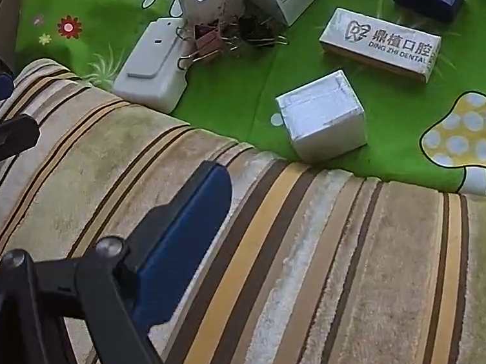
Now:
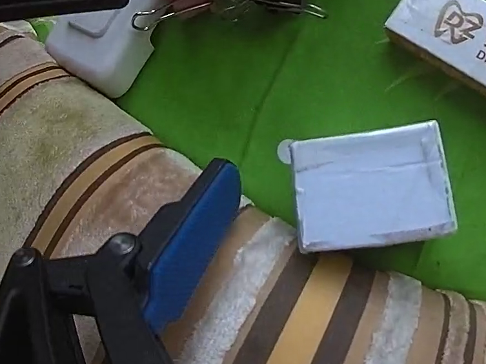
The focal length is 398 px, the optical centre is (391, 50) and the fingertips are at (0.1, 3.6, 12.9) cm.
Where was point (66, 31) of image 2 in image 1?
[127, 79]
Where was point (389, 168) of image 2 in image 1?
[325, 93]
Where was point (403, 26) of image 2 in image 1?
[328, 38]
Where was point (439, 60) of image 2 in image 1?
[350, 51]
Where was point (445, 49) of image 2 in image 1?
[351, 45]
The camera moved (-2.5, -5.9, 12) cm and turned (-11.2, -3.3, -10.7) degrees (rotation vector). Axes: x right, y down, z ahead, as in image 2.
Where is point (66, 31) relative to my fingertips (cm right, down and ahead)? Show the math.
In image 1: (127, 79)
Lens distortion: too large to triangulate
Depth by eye ~ 15.0 cm
Right of the camera ~ -16.3 cm
Down from the camera ~ -0.9 cm
Offset = (right, down, depth) - fingertips = (-16.3, -0.9, 15.0) - (0.1, 3.6, 12.9) = (-16.4, -4.5, 2.1) cm
Would closing now pinch that exact spot? no
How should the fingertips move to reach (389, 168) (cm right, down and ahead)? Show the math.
In image 1: (325, 93)
Lens distortion: small
Without the rotation = (325, 93) rotated by (11.2, 3.3, 10.7) degrees = (349, 5)
Shift in y = 5 - 168 = -163 px
Pixels from centre = 5 - 50 = -45 px
Depth = (focal length * move down - pixels from centre * move ahead) / shift = (398 * (-5.9) - (-45) * 12) / (-163) = (-2348.2 - (-540)) / (-163) = -1808.2 / (-163) = 11.1 cm
Right of the camera = (x - centre x) * depth / focal length = (389 - 391) * 11.1 / 398 = -0.1 cm
Down from the camera = (y - centre y) * depth / focal length = (168 - 50) * 11.1 / 398 = 3.3 cm
Offset = (right, down, depth) - fingertips = (-0.1, 3.3, 11.1) - (0.1, 3.6, 12.9) = (-0.2, -0.3, -1.8) cm
Would closing now pinch that exact spot? yes
